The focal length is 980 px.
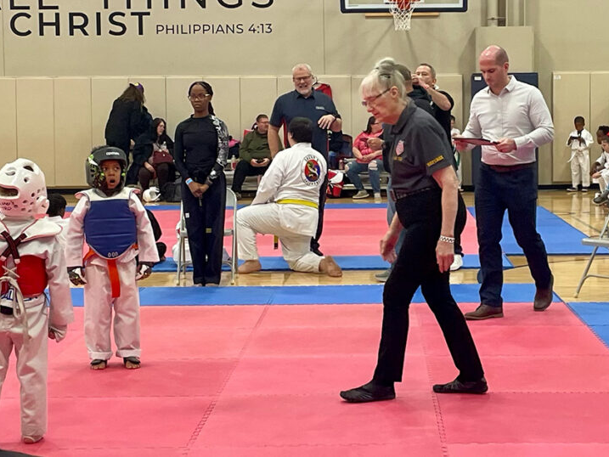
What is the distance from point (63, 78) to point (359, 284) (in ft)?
36.8

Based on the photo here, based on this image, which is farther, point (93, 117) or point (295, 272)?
point (93, 117)

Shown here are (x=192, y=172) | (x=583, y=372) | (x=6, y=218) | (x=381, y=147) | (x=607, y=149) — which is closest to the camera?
(x=6, y=218)

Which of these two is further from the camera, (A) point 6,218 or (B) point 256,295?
(B) point 256,295

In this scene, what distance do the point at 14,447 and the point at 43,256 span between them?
904 millimetres

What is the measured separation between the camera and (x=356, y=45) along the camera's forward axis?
1860 centimetres

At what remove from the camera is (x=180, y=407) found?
16.9 ft

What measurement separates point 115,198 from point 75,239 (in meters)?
0.35

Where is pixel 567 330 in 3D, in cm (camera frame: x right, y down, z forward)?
(181, 70, 681)

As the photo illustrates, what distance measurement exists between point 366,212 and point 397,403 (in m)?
9.65

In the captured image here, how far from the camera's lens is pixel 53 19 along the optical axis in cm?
1852

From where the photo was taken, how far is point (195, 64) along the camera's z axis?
1874cm

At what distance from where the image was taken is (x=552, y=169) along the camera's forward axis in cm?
1864

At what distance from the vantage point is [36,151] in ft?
61.3

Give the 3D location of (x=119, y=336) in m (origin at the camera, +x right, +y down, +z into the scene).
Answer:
(-1.14, 0.67, 5.99)

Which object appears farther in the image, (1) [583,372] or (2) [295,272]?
(2) [295,272]

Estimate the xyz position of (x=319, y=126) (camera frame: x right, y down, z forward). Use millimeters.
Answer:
(152, -1022, 9773)

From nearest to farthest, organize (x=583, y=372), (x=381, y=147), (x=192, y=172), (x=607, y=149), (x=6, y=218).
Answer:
(x=6, y=218)
(x=583, y=372)
(x=381, y=147)
(x=192, y=172)
(x=607, y=149)

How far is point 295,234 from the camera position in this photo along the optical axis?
377 inches

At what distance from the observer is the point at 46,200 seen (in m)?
4.76

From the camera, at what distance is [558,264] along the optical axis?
9842mm

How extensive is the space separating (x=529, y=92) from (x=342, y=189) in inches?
418

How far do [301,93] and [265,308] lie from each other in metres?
2.83
